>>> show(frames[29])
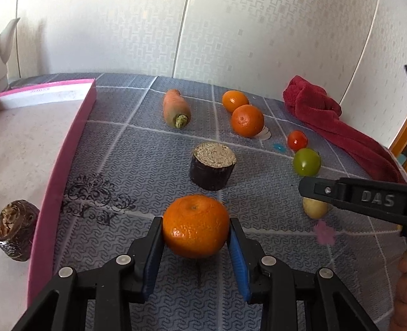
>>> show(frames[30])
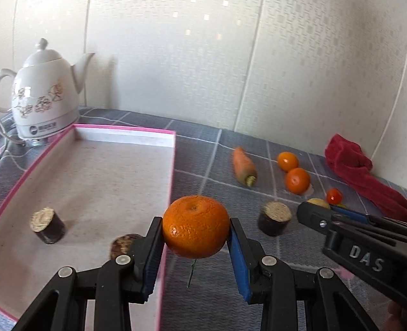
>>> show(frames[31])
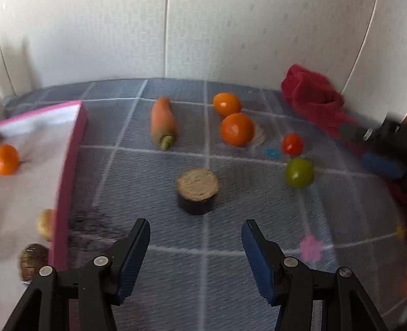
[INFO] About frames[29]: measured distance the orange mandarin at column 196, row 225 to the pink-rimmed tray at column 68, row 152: 0.12 m.
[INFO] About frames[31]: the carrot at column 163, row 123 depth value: 0.21 m.
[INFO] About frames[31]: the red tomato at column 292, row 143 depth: 0.23 m.
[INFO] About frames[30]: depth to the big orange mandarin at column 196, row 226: 0.10 m.
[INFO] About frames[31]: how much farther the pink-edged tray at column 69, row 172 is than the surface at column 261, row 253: 0.08 m.
